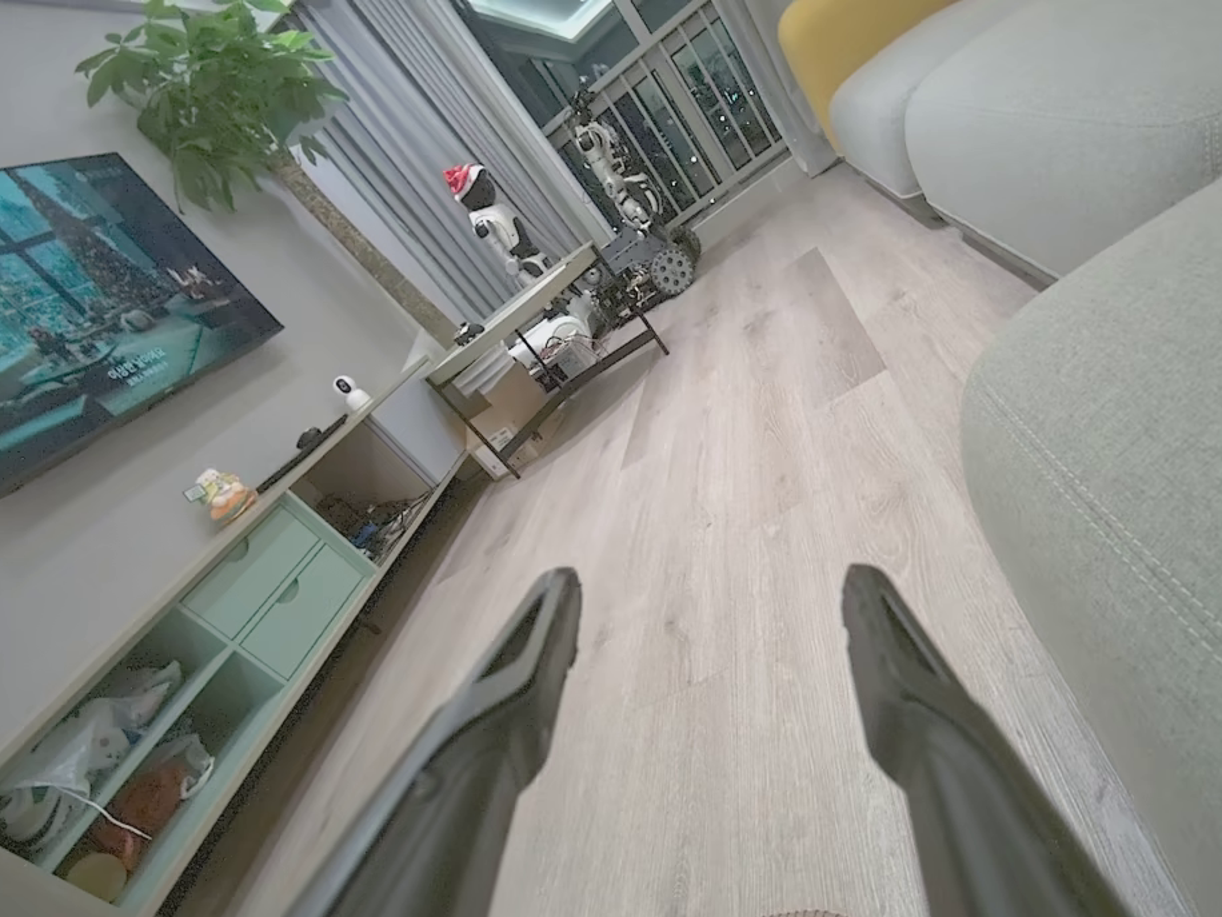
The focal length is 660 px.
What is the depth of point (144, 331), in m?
1.96
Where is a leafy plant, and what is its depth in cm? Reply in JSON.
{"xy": [208, 80], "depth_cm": 261.9}
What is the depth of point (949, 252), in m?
1.55
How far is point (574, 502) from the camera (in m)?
1.82
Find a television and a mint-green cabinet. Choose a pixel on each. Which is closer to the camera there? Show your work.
Television: pixel (40, 307), depth ≈ 174.3 cm
Mint-green cabinet: pixel (254, 594), depth ≈ 156.0 cm
Comparison: 156.0 < 174.3
Closer to the camera: mint-green cabinet
